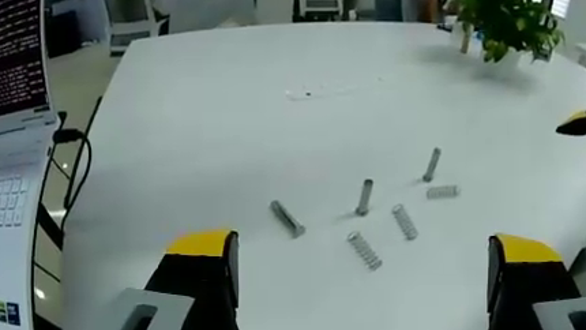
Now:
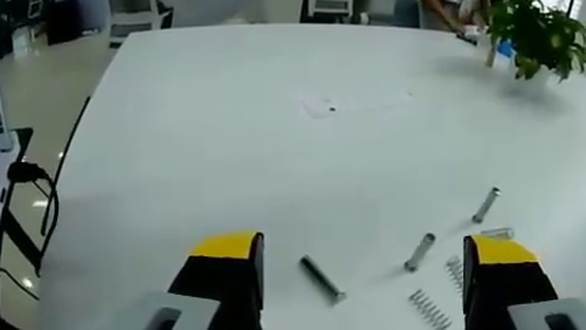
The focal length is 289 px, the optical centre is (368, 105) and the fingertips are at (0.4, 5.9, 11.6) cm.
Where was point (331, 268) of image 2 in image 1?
[296, 211]
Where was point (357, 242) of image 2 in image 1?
[319, 192]
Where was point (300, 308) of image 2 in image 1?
[269, 240]
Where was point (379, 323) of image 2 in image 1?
[330, 253]
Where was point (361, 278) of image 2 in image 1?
[319, 218]
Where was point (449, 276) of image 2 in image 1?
[394, 221]
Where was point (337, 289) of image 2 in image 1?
[298, 224]
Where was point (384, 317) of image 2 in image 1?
[336, 248]
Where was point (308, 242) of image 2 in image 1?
[280, 192]
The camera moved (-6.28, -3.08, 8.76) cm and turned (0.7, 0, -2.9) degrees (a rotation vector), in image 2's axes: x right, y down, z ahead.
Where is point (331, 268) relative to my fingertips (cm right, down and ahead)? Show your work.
In image 1: (296, 211)
Lens distortion: too large to triangulate
Estimated depth ≈ 26.3 cm
Right of the camera ≈ -3.9 cm
Down from the camera ≈ 16.8 cm
From the fingertips = (right, down, depth) - fingertips = (-3.9, 16.8, 26.3) - (0.4, 5.9, 11.6) = (-4.3, 10.9, 14.7) cm
If I closed now, would that point be between the fingertips? no
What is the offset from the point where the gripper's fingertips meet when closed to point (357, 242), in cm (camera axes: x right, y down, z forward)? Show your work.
In image 1: (319, 192)
Lens distortion: too large to triangulate
Estimated depth ≈ 30.0 cm
Right of the camera ≈ -1.3 cm
Down from the camera ≈ 15.4 cm
From the fingertips = (right, down, depth) - fingertips = (-1.3, 15.4, 30.0) - (0.4, 5.9, 11.6) = (-1.7, 9.5, 18.4) cm
If I closed now, would that point be between the fingertips? no
